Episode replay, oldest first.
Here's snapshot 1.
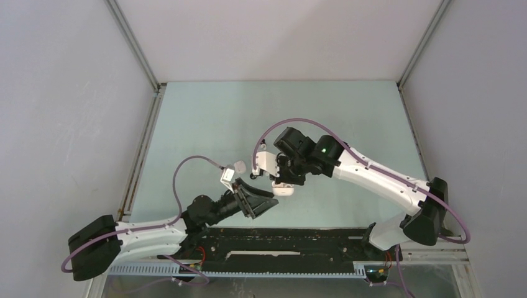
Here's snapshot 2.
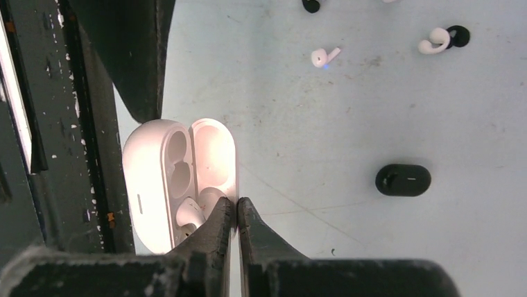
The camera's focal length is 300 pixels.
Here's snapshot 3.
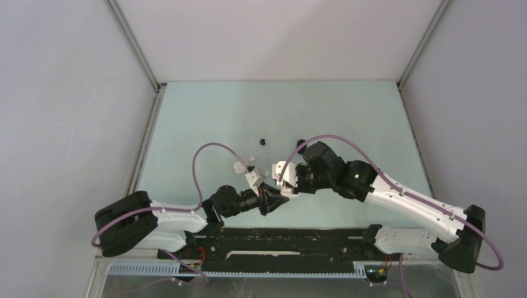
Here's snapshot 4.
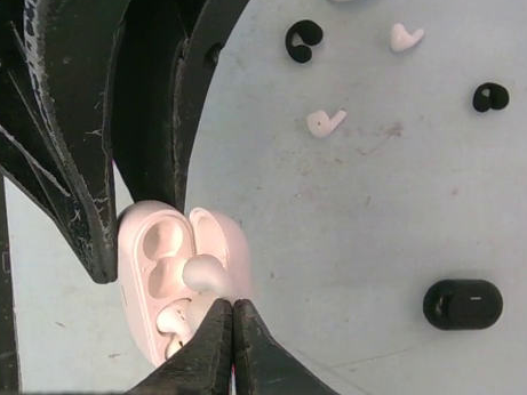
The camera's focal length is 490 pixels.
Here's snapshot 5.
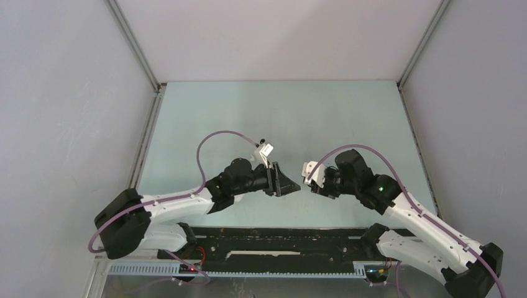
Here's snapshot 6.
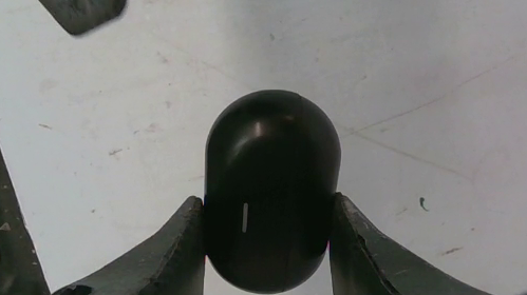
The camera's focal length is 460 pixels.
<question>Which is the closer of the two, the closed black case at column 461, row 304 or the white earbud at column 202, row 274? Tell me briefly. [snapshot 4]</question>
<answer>It's the white earbud.</answer>
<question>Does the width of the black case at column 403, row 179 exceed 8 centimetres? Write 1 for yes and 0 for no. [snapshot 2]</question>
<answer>0</answer>
